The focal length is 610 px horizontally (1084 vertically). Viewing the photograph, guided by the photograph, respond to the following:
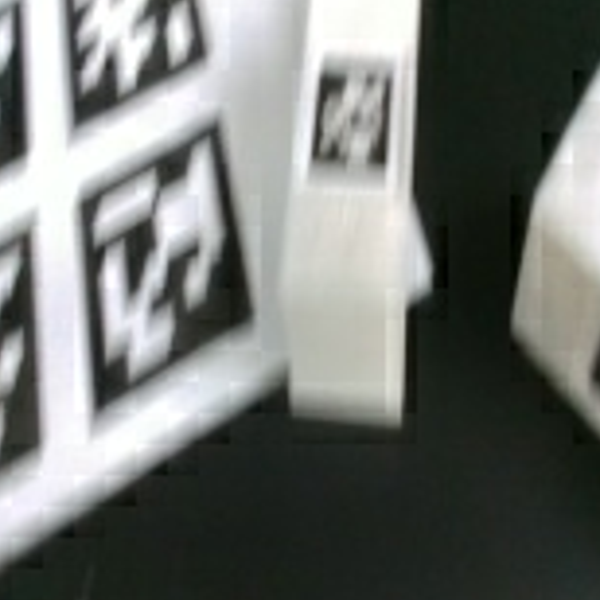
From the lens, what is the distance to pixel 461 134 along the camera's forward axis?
19.0cm

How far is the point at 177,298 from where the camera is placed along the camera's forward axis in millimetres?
183

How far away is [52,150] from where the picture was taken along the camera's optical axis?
210mm

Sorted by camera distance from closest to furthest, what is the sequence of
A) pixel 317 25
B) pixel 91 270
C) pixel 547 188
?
pixel 547 188, pixel 317 25, pixel 91 270

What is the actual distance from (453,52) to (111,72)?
0.116m

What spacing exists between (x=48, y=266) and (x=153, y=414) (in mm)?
49

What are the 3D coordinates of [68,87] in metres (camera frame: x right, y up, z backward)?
(-0.079, 0.041, -0.218)

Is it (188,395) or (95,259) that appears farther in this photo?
(95,259)

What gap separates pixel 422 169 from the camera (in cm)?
18.7

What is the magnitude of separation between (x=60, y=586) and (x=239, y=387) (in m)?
0.053

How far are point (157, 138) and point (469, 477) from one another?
11.7 cm

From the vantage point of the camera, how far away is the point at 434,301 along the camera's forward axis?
0.172m

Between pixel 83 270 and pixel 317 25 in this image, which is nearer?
pixel 317 25

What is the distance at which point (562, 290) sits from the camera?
14.4 centimetres

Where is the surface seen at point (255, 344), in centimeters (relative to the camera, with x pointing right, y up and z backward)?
(-1.3, -0.7, -17.4)

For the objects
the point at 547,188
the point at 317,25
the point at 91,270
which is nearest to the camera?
the point at 547,188

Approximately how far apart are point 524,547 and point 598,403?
2.8 centimetres

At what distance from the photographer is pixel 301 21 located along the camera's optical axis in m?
0.214

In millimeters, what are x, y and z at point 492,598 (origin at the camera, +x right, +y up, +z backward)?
(46, -40, -144)

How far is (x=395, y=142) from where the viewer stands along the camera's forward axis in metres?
0.154

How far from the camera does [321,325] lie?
0.149 meters

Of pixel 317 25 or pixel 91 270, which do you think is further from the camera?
pixel 91 270

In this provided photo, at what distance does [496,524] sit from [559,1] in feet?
0.352
